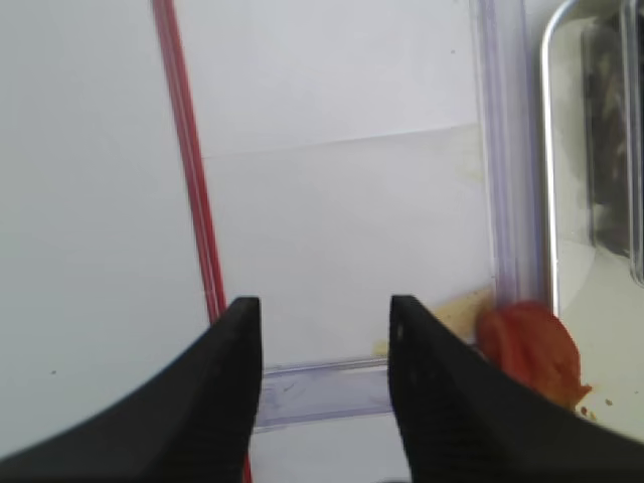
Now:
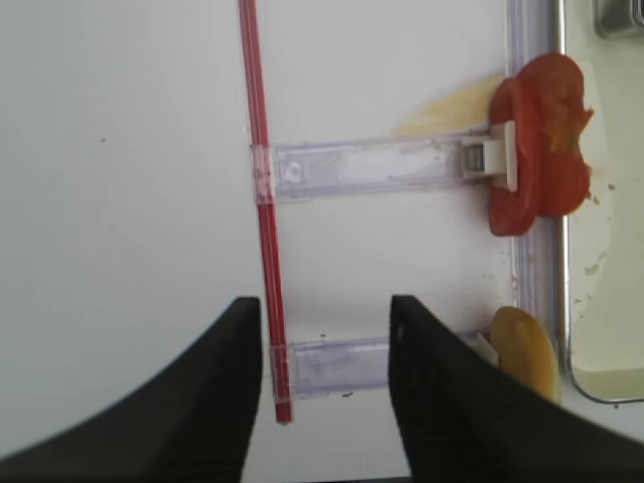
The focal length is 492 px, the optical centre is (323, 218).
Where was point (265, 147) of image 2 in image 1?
hidden
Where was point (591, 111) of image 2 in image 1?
[586, 387]
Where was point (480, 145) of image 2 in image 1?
hidden
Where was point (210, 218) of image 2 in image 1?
hidden
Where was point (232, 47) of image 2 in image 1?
[189, 272]
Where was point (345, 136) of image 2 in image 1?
[318, 357]
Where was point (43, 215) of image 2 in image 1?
out of view
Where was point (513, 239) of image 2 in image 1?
hidden
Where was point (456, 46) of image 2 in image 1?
[436, 263]
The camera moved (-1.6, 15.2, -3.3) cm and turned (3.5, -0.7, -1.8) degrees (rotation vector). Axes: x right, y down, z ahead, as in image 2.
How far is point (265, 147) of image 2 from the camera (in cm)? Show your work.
In image 1: hidden, so can't triangulate
Depth by eye ≈ 31.7 cm
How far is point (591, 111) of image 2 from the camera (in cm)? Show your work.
In image 1: (586, 387)
Lens distortion: small
Corrected for the turn = (586, 387) rotated by (-3.5, 0.7, 1.8) degrees = (594, 431)
Parallax in y = 431 - 111 = 320 px
Pixels from centre = 431 - 218 = 213 px
Depth = (focal length * move down - pixels from centre * move ahead) / parallax = (492 * 15.2 - 213 * (-3.3)) / 320 = (7478.4 - (-702.9)) / 320 = 8181.3 / 320 = 25.6 cm
